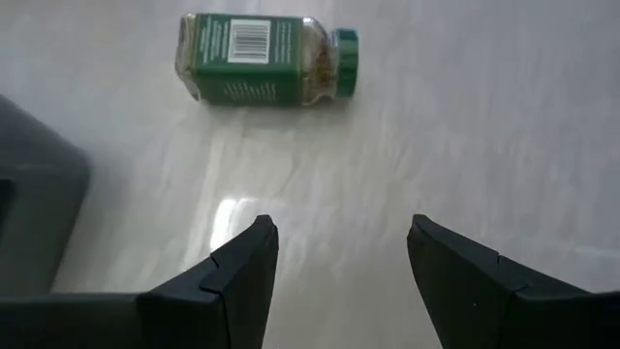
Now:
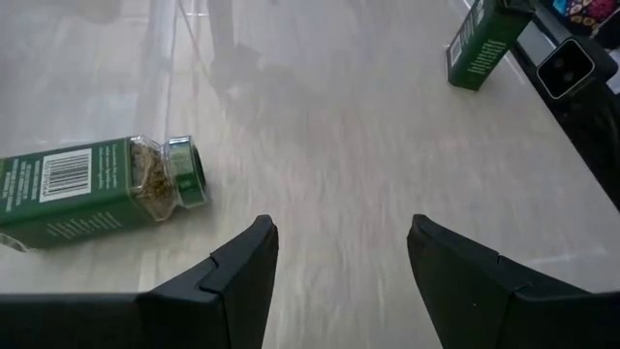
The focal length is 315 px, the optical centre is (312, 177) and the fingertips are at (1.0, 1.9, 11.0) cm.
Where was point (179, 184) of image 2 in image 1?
[341, 76]
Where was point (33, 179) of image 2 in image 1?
[223, 39]
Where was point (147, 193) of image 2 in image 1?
[311, 77]
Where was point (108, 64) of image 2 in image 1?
out of view
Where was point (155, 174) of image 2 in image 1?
[317, 60]
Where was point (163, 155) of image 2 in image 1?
[328, 42]
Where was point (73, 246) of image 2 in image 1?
[232, 107]
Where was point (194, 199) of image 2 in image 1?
[345, 93]
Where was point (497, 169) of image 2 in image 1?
out of view
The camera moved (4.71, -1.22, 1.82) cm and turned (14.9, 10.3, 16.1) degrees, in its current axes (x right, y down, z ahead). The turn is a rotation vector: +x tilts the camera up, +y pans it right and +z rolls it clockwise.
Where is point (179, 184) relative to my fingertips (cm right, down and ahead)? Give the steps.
Same point in image 1: (341, 76)
Lens distortion: small
With the camera's turn undone = (341, 76) rotated by (-14.9, -10.3, -16.1) degrees = (268, 164)
Disparity in x = 268 − 179 = 89 px
Pixels from centre = 268 − 312 = -44 px
Depth = (focal length × move right − pixels from centre × move ahead) ÷ disparity = (315 × 4.71 − (-44) × 1.82) ÷ 89 = (1483.65 − (-80.08)) ÷ 89 = 1563.73 ÷ 89 = 17.6 cm
Right of the camera = (x − centre x) × depth ÷ focal length = (179 − 312) × 17.6 ÷ 315 = -7.4 cm
Down from the camera = (y − centre y) × depth ÷ focal length = (184 − 177) × 17.6 ÷ 315 = 0.4 cm
Offset = (right, down, depth) − fingertips = (-7.4, 0.4, 17.6) − (1.0, 1.9, 11.0) = (-8.4, -1.5, 6.6) cm
Is that point where the fingertips would close? no
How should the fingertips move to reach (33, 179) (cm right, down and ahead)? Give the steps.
Same point in image 1: (223, 39)
Lens distortion: small
With the camera's turn undone = (223, 39) rotated by (-14.9, -10.3, -16.1) degrees = (142, 158)
Disparity in x = 142 − 33 = 109 px
Pixels from centre = 142 − 312 = -170 px
Depth = (focal length × move right − pixels from centre × move ahead) ÷ disparity = (315 × 4.71 − (-170) × 1.82) ÷ 109 = (1483.65 − (-309.4)) ÷ 109 = 1793.05 ÷ 109 = 16.4 cm
Right of the camera ≈ -14.8 cm
Down from the camera ≈ 0.1 cm
Offset = (right, down, depth) − fingertips = (-14.8, 0.1, 16.4) − (1.0, 1.9, 11.0) = (-15.8, -1.8, 5.4) cm
Is that point where the fingertips would close? no
